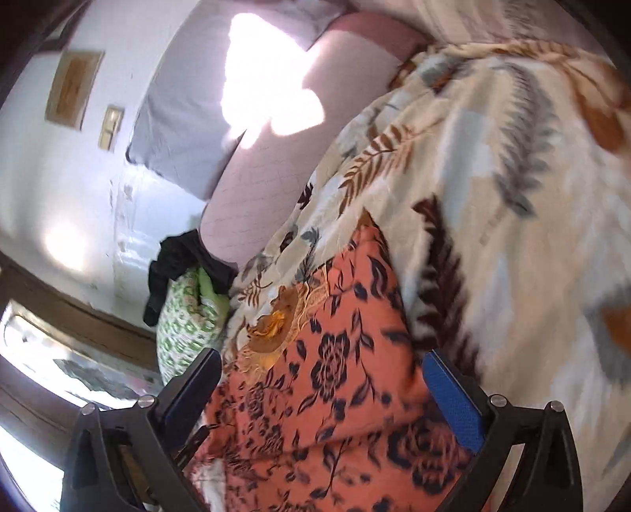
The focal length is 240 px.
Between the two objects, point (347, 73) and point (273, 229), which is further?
point (273, 229)

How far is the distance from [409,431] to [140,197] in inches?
39.79

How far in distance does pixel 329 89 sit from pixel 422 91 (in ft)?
0.549

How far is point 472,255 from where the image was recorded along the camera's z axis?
0.533ft

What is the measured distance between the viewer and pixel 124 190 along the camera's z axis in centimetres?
65.4

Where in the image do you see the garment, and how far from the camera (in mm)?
(355,414), 181 mm

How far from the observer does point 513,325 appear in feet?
0.384

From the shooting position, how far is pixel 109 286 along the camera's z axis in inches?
38.60

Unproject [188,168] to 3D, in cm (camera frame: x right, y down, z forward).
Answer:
(-35.1, -29.5, 53.8)

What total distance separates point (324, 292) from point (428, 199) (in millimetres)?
167

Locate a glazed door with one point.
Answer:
(59,374)

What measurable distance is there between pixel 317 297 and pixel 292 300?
6.3cm

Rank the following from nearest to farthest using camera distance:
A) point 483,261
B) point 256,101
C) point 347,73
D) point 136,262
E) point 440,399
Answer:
point 440,399 → point 483,261 → point 347,73 → point 256,101 → point 136,262

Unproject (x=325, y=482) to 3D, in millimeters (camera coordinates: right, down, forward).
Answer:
(6, 203, 177)

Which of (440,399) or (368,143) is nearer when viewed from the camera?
(440,399)

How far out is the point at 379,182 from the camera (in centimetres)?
28.7

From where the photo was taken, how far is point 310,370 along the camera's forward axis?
0.264 metres

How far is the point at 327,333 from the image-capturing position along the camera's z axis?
0.263 metres

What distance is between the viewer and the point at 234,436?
1.206 ft
